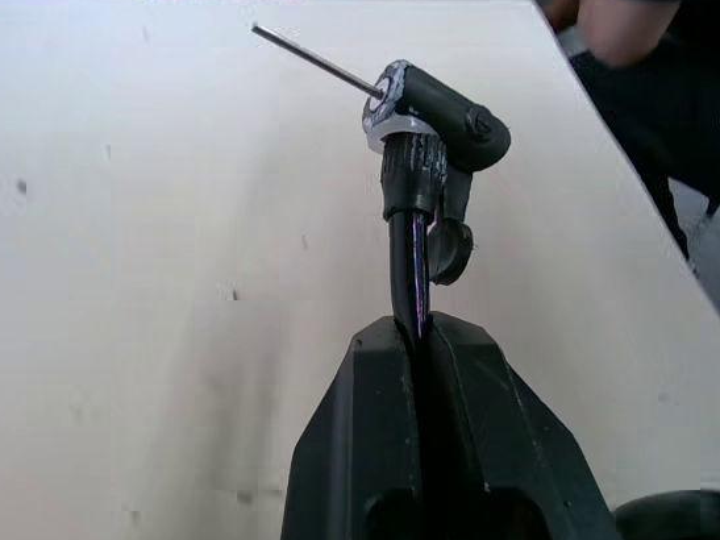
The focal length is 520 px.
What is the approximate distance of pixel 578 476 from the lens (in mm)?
60

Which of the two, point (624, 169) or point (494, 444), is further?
point (624, 169)

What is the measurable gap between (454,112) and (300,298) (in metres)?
0.095

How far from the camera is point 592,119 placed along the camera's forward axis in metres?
0.280

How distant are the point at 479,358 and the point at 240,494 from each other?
3.42 inches

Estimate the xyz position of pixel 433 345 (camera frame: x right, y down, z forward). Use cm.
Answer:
(1.2, 1.2, 8.5)

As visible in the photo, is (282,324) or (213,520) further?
(282,324)

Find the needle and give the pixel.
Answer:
[315, 59]

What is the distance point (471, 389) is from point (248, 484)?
88 mm

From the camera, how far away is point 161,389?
15.5cm

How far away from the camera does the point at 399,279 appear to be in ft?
0.317

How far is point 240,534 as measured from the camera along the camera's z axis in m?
0.124

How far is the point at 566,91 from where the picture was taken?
1.000ft

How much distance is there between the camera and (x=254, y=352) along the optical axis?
0.542 feet

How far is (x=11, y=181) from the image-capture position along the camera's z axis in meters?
0.236

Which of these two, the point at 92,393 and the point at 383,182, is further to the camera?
the point at 92,393

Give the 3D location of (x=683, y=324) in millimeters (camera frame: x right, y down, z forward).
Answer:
(110, 18, 173)

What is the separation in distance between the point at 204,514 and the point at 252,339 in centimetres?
5.7
